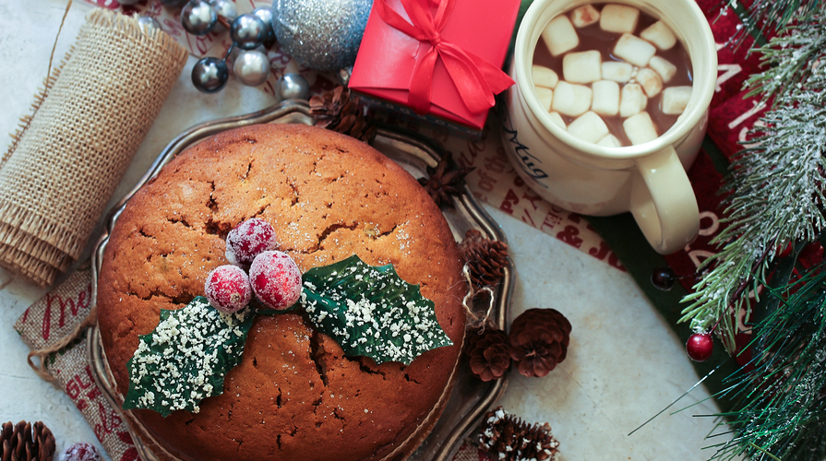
(1) To grasp the pine cone located at (539, 341), what opening width is needed? [millimetres] Answer in a sentence.
Solution: That'd be about 32 mm.
(2) I'd like to know the width of the sugared cranberry located at (275, 279). [millimetres] Tell me briefly.
Solution: Around 25 mm, I'd say.
(3) How broad is the red berry cluster located at (261, 268)? [millimetres] Tell me briefly.
Solution: 37 mm, roughly.
(4) Need depth of the sugared cranberry located at (275, 279) from the camera. [millimetres] Tell me briefly.
Solution: Around 332 mm.
(5) Which object lies further away from the lens, the pine cone located at (539, 341) or the mug handle? Answer in a sentence.
Solution: The pine cone is more distant.
